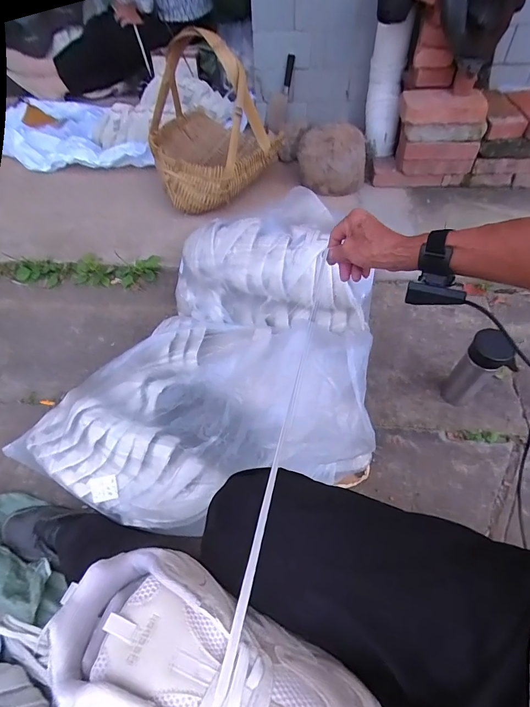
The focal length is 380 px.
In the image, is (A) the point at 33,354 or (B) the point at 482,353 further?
(A) the point at 33,354

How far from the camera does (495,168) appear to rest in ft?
4.102

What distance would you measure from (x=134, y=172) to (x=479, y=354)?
1280 millimetres

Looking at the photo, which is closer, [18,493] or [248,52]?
[18,493]

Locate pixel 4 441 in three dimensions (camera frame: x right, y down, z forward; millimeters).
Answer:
(-596, 202, 861)

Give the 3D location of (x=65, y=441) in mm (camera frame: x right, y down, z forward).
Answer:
(-369, 163, 697)

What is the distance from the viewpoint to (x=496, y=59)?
3.775 feet

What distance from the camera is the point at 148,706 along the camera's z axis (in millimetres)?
235

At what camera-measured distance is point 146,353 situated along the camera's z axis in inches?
31.32

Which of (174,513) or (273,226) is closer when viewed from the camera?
(174,513)

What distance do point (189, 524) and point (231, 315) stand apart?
437 millimetres

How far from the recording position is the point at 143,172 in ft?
4.394

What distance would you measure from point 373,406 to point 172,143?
114.4cm

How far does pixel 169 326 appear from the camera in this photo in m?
0.824

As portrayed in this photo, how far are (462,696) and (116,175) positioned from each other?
156.6cm

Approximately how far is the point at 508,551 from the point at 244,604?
0.829 feet

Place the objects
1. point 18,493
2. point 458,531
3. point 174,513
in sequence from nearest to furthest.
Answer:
point 458,531 → point 174,513 → point 18,493

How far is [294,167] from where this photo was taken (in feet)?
4.634

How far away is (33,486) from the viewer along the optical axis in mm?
791

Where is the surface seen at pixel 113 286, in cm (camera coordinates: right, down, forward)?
(-45.6, -20.1, 113.2)

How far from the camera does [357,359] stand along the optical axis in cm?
60.8

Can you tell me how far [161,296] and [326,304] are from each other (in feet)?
1.693

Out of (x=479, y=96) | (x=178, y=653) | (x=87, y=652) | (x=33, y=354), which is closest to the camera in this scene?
(x=178, y=653)
